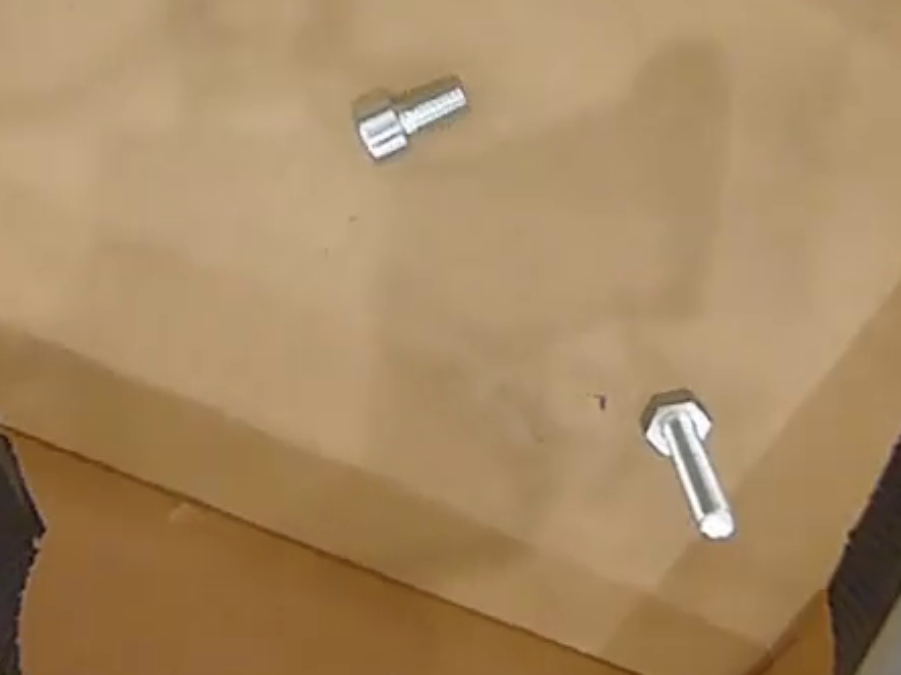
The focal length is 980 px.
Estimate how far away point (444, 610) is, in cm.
24.5
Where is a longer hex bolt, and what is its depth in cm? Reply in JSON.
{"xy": [688, 460], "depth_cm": 21.4}
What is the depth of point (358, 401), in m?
0.225
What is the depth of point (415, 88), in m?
0.195
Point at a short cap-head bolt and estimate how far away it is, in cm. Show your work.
Pixel: (409, 112)
Endpoints: (356, 137), (468, 99)
Apparent span = √((468 - 356)² + (137 - 99)²) = 118 px
Real span ≈ 2.3 cm
Distance from the camera = focal length · real span / apparent span = 980 · 2.3 / 118 = 19.1 cm
